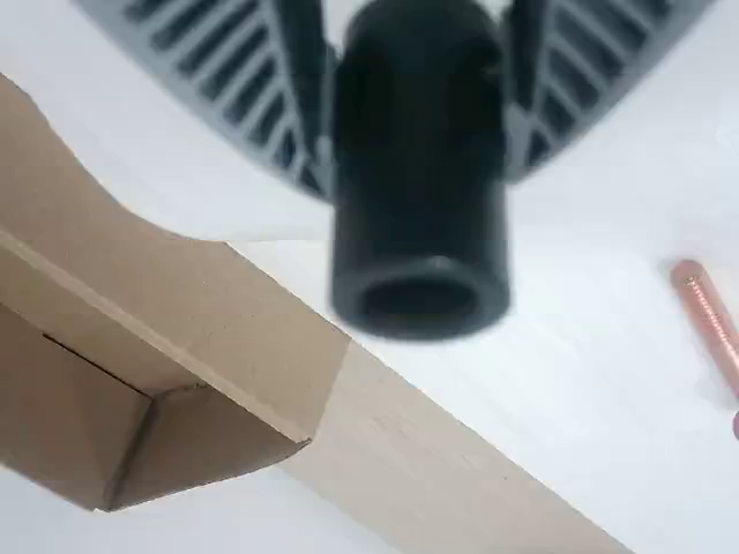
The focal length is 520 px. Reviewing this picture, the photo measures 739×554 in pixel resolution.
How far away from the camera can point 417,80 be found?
0.111 m

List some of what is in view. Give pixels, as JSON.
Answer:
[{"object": "black sleeve", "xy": [422, 173]}]

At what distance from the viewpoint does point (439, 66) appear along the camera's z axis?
0.112m
